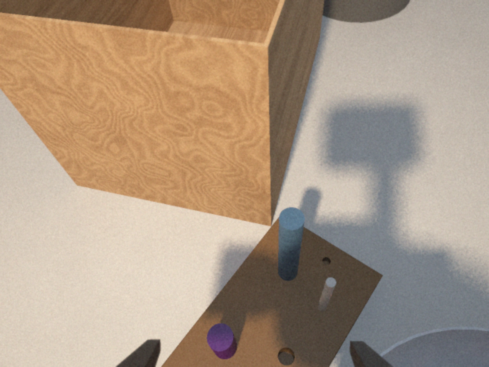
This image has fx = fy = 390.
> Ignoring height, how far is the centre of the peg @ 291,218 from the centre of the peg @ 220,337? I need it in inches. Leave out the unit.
2.1
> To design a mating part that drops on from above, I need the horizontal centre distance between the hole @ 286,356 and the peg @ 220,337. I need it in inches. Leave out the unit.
1.3
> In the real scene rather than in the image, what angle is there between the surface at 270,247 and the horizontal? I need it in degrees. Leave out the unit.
0
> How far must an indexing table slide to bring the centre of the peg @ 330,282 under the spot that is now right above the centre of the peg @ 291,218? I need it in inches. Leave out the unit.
1.1
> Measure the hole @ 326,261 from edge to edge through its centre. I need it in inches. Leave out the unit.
0.2
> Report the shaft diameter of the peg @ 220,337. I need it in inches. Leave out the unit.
0.5
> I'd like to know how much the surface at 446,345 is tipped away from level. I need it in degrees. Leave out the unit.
73
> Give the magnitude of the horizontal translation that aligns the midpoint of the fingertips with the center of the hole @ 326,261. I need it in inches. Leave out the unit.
2.9
